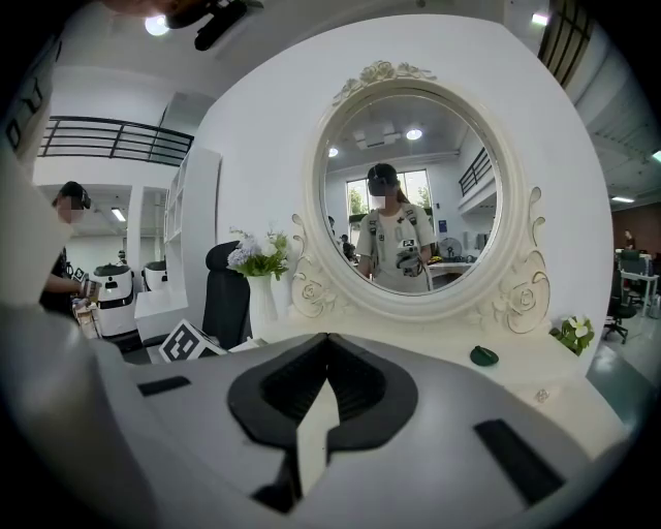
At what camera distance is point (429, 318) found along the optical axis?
0.926 ft

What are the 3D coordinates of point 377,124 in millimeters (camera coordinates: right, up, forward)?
(136, 386, 350)

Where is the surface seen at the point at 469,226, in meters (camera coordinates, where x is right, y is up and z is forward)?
(0.306, 0.073, 0.270)

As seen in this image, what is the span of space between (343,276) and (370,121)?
0.45 m

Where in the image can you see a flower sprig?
(570, 333)

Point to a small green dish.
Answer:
(483, 355)

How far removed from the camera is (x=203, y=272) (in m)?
0.91

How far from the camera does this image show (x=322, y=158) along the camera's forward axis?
0.41 meters

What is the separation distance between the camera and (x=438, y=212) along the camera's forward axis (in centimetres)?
30.6

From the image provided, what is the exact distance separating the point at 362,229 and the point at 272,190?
1.236ft

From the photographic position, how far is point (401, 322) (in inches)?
12.56

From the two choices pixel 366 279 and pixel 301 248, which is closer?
pixel 366 279

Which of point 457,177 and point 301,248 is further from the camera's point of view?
point 301,248

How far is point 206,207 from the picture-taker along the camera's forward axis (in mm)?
913

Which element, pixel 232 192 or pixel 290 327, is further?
pixel 232 192

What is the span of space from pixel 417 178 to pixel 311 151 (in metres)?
0.30

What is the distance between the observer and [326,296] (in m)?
0.41

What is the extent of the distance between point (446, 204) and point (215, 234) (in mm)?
1309

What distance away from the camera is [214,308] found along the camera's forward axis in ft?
2.33
